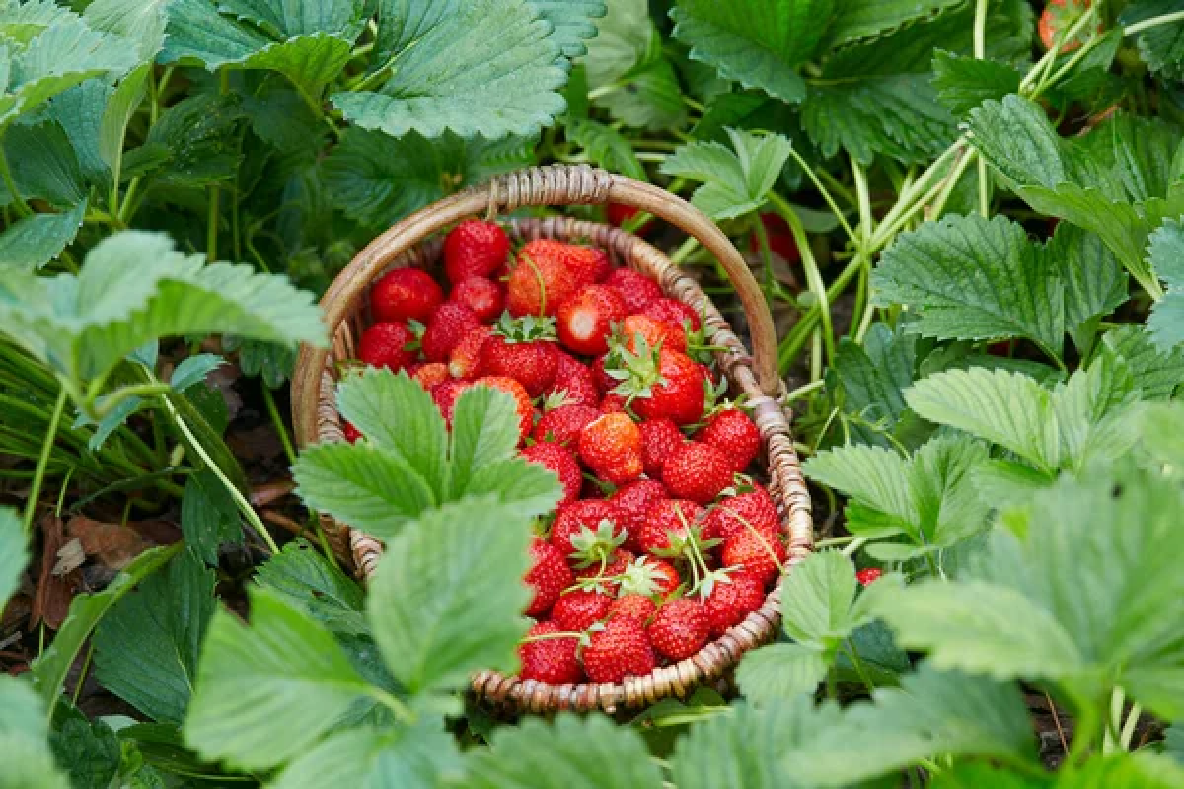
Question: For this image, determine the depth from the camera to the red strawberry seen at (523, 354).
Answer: 88.3cm

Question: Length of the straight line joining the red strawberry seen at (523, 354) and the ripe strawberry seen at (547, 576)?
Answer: 12.2cm

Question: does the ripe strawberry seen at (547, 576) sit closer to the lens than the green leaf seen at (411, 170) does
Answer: Yes

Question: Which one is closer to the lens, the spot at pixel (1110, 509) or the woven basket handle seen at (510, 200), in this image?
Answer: The spot at pixel (1110, 509)

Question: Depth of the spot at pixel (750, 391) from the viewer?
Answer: 88.1cm

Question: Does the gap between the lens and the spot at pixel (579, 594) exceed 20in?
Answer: Yes

